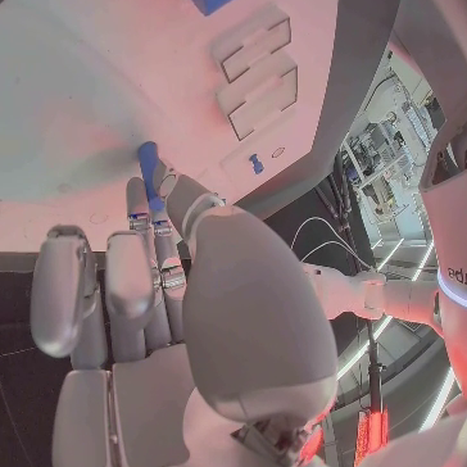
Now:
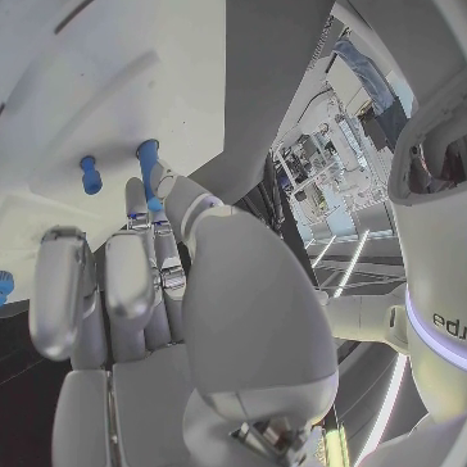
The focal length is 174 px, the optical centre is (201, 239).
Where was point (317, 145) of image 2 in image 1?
[385, 135]
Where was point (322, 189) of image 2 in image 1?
[391, 184]
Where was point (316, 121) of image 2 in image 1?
[383, 109]
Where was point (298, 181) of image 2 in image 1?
[366, 174]
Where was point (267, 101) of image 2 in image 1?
[340, 118]
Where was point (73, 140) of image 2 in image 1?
[252, 144]
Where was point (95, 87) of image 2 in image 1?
[270, 122]
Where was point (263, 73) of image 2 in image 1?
[339, 105]
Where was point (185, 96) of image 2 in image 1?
[300, 124]
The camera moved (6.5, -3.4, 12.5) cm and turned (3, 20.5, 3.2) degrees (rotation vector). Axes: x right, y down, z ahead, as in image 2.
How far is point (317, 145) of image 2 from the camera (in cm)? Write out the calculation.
Match in image 1: (385, 135)
Lens distortion: too large to triangulate
Depth by eye ≈ 287.5 cm
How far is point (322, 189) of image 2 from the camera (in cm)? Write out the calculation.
Match in image 1: (391, 184)
Lens distortion: too large to triangulate
Depth by eye ≈ 319.0 cm
